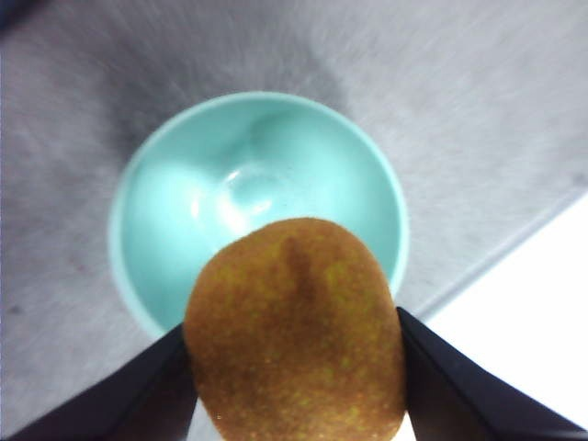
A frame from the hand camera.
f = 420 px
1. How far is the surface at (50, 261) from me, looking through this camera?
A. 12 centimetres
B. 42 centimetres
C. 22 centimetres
C. 22 centimetres
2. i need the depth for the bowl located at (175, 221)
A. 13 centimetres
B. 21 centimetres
B. 21 centimetres
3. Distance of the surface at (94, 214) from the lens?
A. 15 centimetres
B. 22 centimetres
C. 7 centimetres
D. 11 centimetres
B. 22 centimetres
